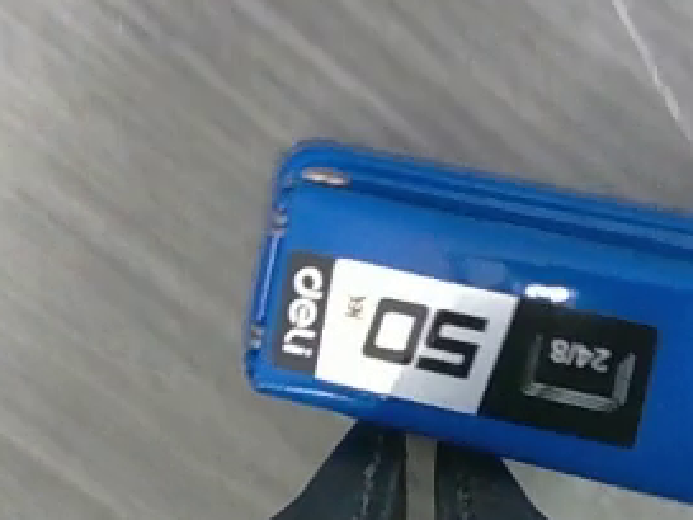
Comparing pixel (186, 320) and pixel (673, 270), the more distant object is pixel (186, 320).
Relative to the camera, pixel (592, 495) sits at a depth of 15.6cm.
From where the picture was taken, pixel (247, 462) is about 15.5cm away.
From the viewpoint of this photo, pixel (640, 364) is 11.8cm away.
